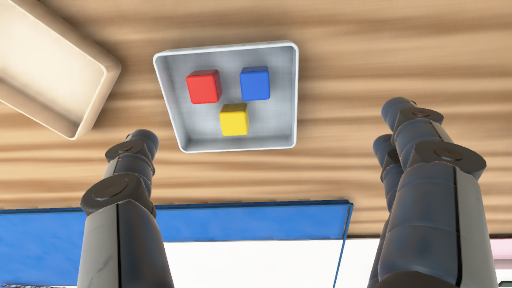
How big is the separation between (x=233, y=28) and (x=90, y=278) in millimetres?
255

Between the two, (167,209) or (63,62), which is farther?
(167,209)

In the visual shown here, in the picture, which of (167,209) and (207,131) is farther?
(167,209)

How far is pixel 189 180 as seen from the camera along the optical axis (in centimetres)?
36.7

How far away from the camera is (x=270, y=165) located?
34.4 cm

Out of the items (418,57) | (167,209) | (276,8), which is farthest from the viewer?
(167,209)

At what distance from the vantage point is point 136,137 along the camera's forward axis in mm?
118

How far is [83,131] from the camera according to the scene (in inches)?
11.57

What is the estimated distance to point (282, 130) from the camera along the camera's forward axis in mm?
307

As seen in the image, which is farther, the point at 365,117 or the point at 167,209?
the point at 167,209

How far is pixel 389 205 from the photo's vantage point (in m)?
0.090

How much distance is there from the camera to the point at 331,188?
1.200ft

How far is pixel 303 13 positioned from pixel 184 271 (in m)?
0.563

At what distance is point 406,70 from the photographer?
26.2 cm

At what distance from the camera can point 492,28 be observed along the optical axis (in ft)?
0.774

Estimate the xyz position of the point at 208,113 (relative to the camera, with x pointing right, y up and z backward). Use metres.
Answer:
(-0.067, 0.043, -0.297)

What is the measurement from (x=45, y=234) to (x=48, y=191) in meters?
0.133

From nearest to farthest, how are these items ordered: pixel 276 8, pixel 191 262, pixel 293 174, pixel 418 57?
pixel 276 8 → pixel 418 57 → pixel 293 174 → pixel 191 262

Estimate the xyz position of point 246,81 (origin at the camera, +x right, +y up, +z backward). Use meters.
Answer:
(-0.011, 0.070, -0.237)

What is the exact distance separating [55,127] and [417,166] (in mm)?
390

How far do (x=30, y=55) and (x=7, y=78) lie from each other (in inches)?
2.19

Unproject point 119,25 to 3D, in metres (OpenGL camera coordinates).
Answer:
(-0.159, 0.138, -0.246)

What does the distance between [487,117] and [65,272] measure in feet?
2.962
